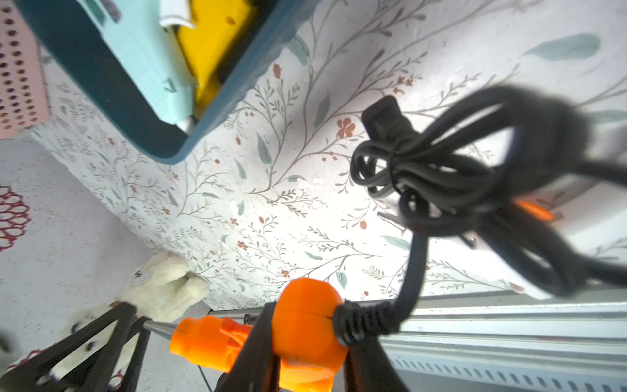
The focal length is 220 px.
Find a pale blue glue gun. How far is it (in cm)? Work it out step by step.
Location: (142, 44)
Edge pixels: (125, 71), (176, 38)
Size in the image = sqrt((176 - 125)^2 + (71 - 38)^2) = 61 px
Real size ≈ 4.1 cm
Distance = focal length * real size / size in the image = 220 * 4.1 / 61 = 14.8 cm
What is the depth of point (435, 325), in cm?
25.3
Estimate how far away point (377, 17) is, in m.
0.130
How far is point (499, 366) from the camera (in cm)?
24.2
